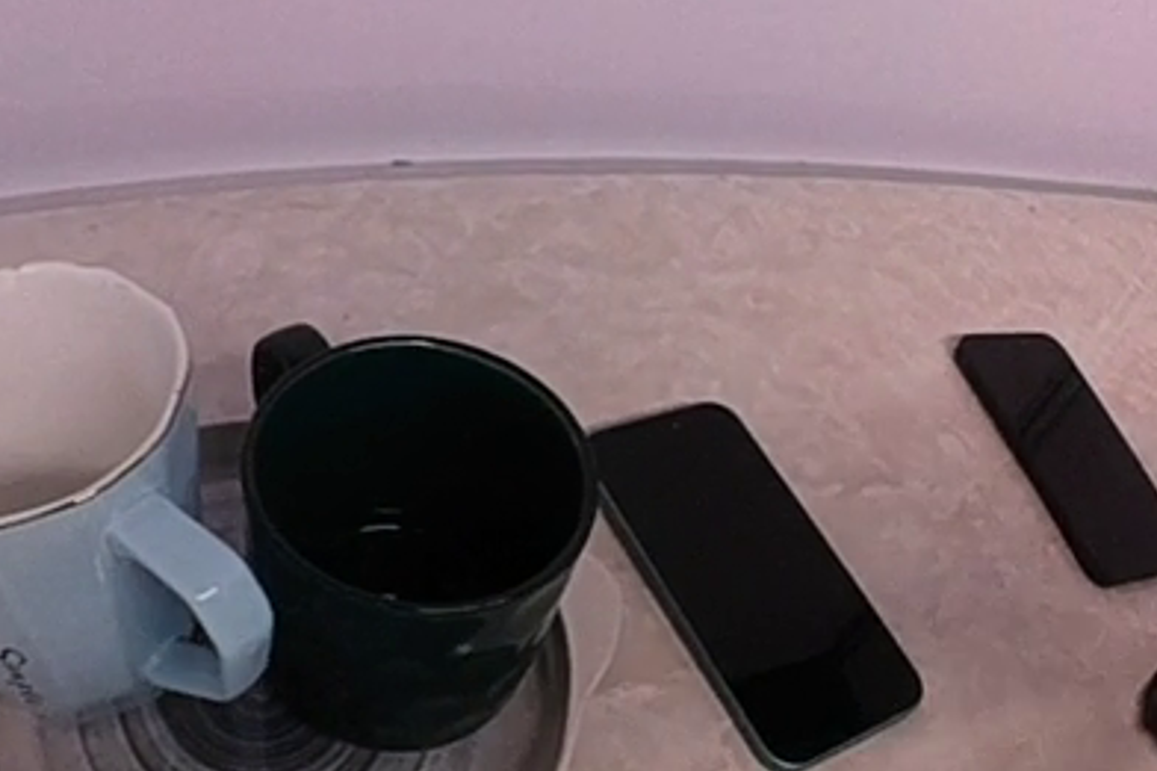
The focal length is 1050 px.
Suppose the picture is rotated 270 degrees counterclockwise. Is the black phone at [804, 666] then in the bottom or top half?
bottom

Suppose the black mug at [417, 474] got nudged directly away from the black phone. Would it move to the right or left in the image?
left

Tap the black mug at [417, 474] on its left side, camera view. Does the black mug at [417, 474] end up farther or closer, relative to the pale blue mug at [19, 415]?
farther

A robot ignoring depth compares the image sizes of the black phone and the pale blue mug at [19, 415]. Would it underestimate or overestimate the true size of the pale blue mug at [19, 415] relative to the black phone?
overestimate

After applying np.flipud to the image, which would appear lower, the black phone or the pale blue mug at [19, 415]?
the pale blue mug

